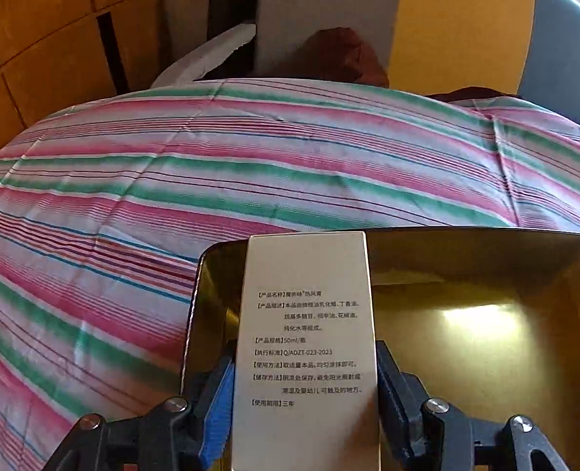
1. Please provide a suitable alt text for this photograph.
A pale carton printed with Chinese text stands between two blue gripper pads in front of a shiny gold-toned open box.
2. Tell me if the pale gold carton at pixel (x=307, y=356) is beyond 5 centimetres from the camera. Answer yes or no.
yes
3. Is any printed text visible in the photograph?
Yes, printed text is visible.
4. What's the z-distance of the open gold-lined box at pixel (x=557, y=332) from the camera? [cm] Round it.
about 15 centimetres
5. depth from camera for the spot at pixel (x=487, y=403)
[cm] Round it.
about 13 centimetres
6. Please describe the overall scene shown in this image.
A pale carton bearing dark Chinese text is positioned between the blue pads of a gripper, at an open box with a reflective gold-toned interior. The box rests on white fabric with pink, green and dark stripes. Blurred brown, grey and yellow shapes are visible in the background.
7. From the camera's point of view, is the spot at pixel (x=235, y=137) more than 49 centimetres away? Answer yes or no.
no
